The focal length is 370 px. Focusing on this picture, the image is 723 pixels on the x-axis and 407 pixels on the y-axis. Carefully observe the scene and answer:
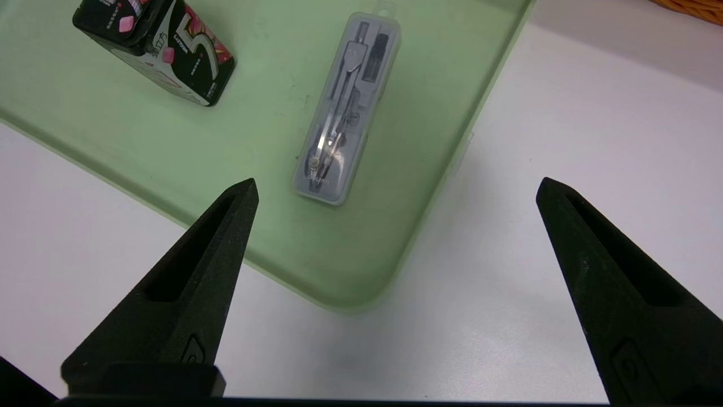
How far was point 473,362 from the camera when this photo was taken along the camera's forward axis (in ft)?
0.709

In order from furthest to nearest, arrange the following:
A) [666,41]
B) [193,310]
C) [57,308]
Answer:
[57,308] → [666,41] → [193,310]

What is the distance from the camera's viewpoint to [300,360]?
0.748 feet

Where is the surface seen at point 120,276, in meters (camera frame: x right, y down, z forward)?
(-0.168, 0.049, 0.250)

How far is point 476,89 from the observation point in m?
0.239

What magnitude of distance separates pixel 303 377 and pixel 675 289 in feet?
0.670

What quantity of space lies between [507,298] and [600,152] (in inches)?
4.22

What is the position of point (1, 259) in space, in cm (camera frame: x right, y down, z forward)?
(-26.2, 3.9, 26.3)

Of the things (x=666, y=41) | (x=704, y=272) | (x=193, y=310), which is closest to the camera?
(x=193, y=310)

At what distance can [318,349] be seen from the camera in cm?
22.8

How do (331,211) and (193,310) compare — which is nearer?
(193,310)

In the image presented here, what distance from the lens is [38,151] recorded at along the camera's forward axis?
273 millimetres

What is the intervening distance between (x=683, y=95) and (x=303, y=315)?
0.274 metres

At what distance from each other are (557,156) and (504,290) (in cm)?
9.0

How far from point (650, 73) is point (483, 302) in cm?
18.0

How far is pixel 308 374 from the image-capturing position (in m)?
0.226

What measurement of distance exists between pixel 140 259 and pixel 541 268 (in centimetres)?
26.2

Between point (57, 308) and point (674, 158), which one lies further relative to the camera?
point (57, 308)

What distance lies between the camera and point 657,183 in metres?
0.219

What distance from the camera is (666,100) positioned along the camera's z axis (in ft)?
0.742

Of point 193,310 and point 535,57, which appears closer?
point 193,310

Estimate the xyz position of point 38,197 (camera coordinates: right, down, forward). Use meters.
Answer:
(-0.240, -0.006, 0.267)

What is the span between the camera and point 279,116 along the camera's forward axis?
0.252 m
